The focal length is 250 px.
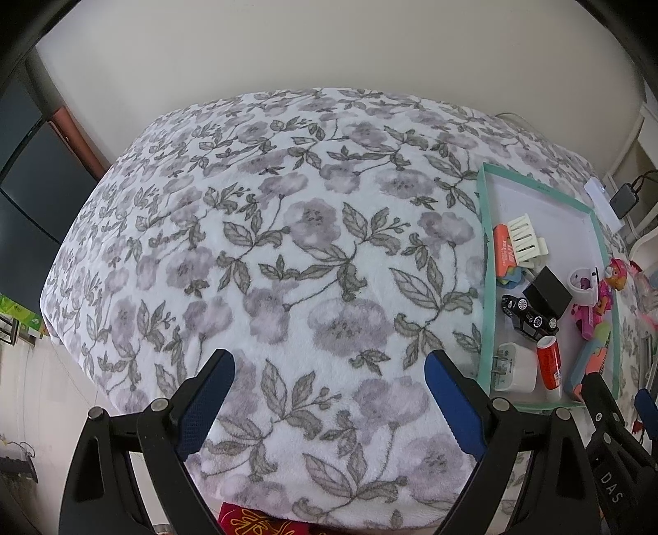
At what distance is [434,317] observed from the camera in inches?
8.86

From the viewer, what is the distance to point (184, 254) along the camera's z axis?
0.290 metres

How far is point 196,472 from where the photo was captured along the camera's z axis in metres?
0.179

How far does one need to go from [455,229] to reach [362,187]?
0.405 feet

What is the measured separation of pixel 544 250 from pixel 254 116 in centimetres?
54.0

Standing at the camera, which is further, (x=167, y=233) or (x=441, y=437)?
(x=167, y=233)

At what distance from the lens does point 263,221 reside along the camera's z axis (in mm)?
294

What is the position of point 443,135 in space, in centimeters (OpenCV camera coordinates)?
(18.9, -24.0, 33.1)

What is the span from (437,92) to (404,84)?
7.4cm

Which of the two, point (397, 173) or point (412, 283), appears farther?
point (397, 173)

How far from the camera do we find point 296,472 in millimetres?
178

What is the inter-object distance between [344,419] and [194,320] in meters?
0.186

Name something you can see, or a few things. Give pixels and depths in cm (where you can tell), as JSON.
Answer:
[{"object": "red glue bottle", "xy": [549, 362]}, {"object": "black toy car", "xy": [529, 317], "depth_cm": 18.0}, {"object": "blanket", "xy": [267, 247], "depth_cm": 27.7}, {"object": "shallow teal-rimmed tray", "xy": [488, 225], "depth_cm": 23.1}, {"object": "white charger", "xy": [516, 368], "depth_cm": 15.8}]

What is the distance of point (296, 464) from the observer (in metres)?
0.182

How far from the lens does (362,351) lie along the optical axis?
22.1 centimetres

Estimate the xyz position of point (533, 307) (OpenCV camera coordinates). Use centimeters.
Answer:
(22.2, 2.6, 20.6)

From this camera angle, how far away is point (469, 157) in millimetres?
305

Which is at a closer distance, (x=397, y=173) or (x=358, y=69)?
(x=397, y=173)
